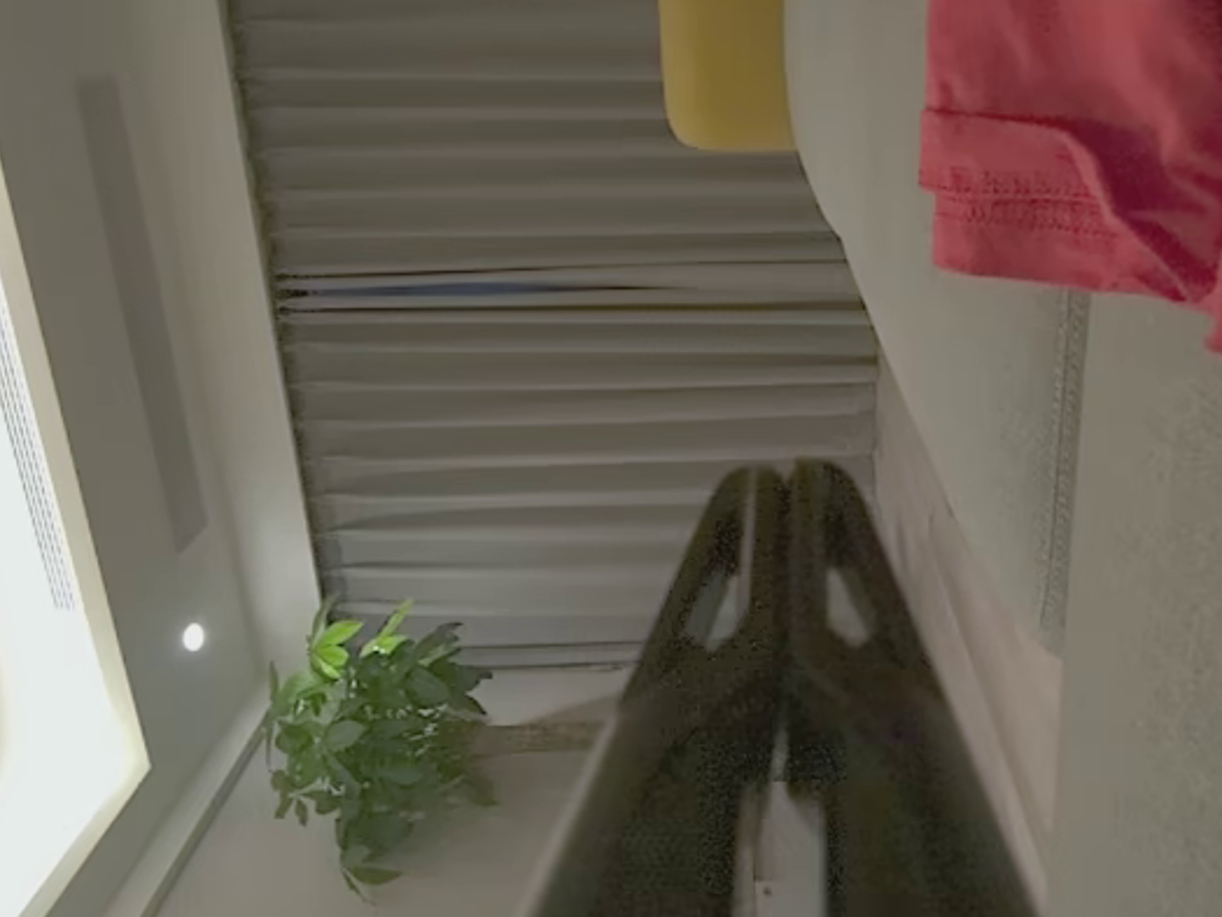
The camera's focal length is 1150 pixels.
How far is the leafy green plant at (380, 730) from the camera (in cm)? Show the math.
Physical span ≈ 74.5 cm
Opposite edges: (281, 809), (465, 665)
Apparent span = √((465 − 281)² + (809 − 665)²) = 234 px
Distance = focal length × physical span / apparent span = 1150 × 74.5 / 234 = 366.1 cm
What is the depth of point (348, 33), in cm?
356.2
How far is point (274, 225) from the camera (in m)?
3.761
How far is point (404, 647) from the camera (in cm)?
351.4
